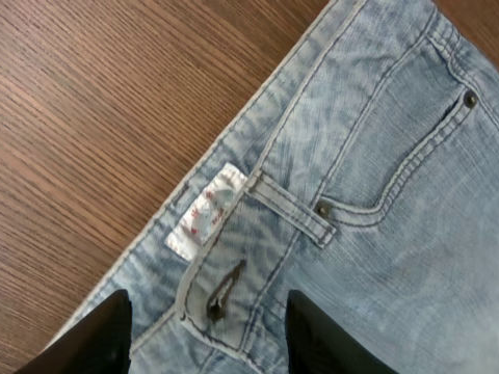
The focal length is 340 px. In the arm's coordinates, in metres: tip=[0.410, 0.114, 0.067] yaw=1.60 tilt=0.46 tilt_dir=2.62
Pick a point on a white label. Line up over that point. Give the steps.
White label: at (193, 230)
Going straight down, the gripper lands at: (170, 243)
Offset right in the picture ≈ 0.012 m
Offset up in the picture ≈ 0.007 m
Picture right, in the arm's axes = (cos(yaw), sin(yaw)) = (cos(1.60), sin(1.60)) = (-0.029, 1.000)
Picture up, in the arm's axes = (-sin(yaw), cos(yaw)) = (-1.000, -0.029)
Move = offset right × picture right + offset up × picture up = 0.012 × (-0.029, 1.000) + 0.007 × (-1.000, -0.029) = (-0.007, 0.012) m
Goal = tip + move = (0.410, 0.114) + (-0.007, 0.012) = (0.403, 0.126) m
Distance to move = √((-0.007)² + 0.012²) = 0.014 m
Lined up before the move (within 0.02 m)? 0.014 < 0.02, so yes
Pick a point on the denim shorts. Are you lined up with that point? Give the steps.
Denim shorts: at (383, 144)
Going straight down, the gripper lands at: (170, 243)
Offset right in the picture ≈ 0.126 m
Offset up in the picture ≈ 0.053 m
Picture right, in the arm's axes = (cos(yaw), sin(yaw)) = (cos(1.60), sin(1.60)) = (-0.029, 1.000)
Picture up, in the arm's axes = (-sin(yaw), cos(yaw)) = (-1.000, -0.029)
Move = offset right × picture right + offset up × picture up = 0.126 × (-0.029, 1.000) + 0.053 × (-1.000, -0.029) = (-0.057, 0.124) m
Goal = tip + move = (0.410, 0.114) + (-0.057, 0.124) = (0.353, 0.238) m
Distance to move = √((-0.057)² + 0.124²) = 0.136 m
Lined up (within 0.02 m)? 0.136 ≥ 0.02, so no
